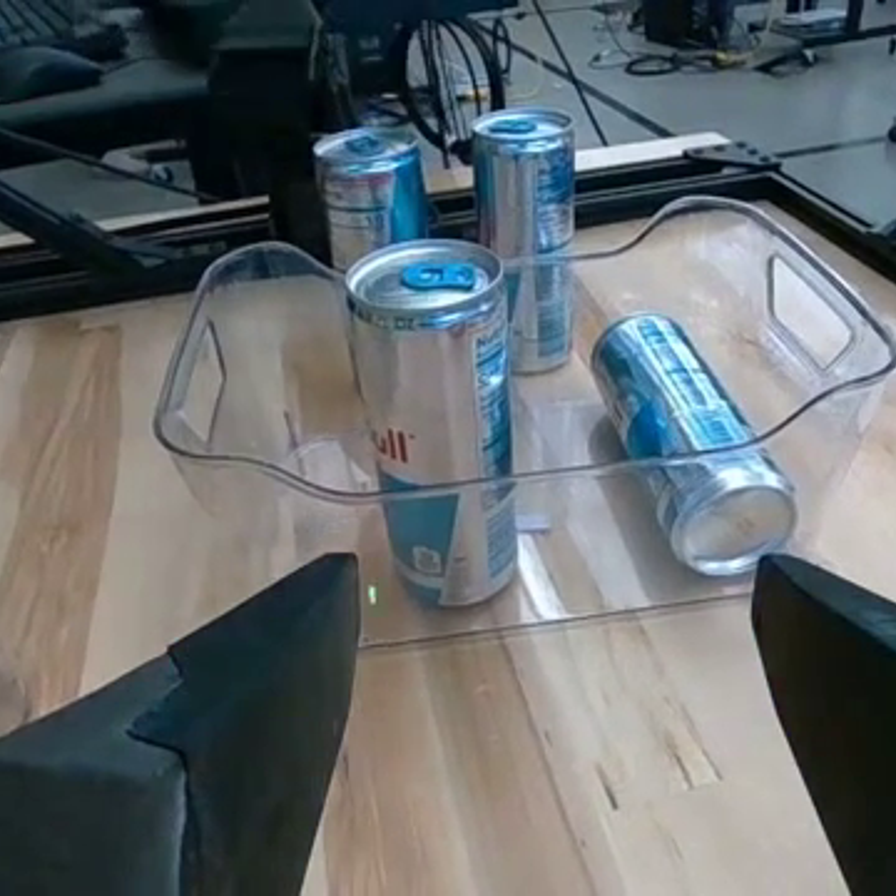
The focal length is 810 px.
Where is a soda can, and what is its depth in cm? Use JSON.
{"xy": [426, 289], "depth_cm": 26.3}
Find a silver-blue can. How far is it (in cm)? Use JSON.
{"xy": [372, 163], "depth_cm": 38.7}
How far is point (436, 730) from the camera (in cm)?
28.9
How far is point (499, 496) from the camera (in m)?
0.30
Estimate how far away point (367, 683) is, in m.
0.31
